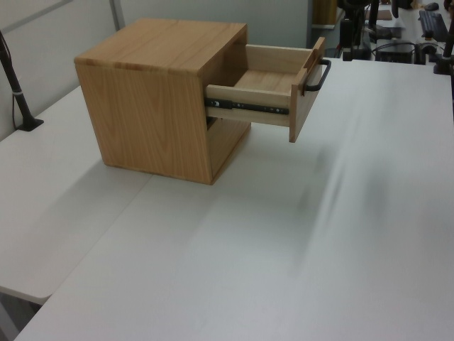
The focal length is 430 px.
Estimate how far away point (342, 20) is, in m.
0.953
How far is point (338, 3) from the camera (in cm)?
97.4
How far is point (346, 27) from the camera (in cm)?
95.4
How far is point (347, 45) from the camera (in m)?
0.974
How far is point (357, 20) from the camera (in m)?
0.982
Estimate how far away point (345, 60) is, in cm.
102.2
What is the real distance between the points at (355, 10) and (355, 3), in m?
0.014
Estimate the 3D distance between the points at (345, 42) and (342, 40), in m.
0.009
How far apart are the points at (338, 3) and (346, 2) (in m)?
0.026
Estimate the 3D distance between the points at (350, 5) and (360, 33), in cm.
12.6
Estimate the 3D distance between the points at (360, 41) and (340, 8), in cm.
13.4
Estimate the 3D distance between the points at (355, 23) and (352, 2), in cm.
5.2
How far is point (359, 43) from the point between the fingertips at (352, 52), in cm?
4.4
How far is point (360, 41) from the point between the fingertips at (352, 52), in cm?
4.5
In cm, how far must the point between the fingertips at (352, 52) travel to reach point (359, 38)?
4.8
